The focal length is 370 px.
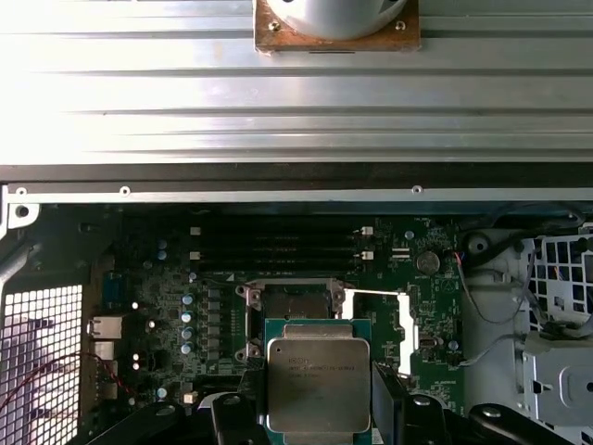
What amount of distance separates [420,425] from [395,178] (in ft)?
0.35

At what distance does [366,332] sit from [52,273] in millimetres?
206

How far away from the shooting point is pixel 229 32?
35.6cm

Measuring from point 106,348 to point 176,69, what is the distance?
0.848 ft

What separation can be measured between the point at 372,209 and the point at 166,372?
222 mm

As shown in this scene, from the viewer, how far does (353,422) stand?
14.2 centimetres

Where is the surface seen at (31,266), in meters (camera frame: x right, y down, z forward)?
(-0.146, 0.022, 0.200)

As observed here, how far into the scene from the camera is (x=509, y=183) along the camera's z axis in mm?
171

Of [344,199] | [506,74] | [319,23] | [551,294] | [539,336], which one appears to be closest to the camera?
[344,199]

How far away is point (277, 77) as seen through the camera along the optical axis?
352mm

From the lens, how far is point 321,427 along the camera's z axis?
14.2 cm

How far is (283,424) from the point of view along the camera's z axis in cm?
14.2

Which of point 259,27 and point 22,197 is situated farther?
point 259,27

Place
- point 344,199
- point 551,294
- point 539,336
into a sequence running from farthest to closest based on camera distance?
point 551,294
point 539,336
point 344,199

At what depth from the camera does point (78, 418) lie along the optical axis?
27.2 cm

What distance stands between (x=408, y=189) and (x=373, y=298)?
0.16m

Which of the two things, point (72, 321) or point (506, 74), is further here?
point (506, 74)

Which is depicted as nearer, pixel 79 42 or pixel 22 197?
pixel 22 197

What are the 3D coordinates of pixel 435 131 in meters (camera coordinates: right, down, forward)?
(0.133, -0.091, 0.347)

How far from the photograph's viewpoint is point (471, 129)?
1.139 ft

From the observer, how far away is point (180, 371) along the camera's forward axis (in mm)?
309

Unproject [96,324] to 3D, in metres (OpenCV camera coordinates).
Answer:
(-0.156, 0.076, 0.284)

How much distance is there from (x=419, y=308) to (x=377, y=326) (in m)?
0.04
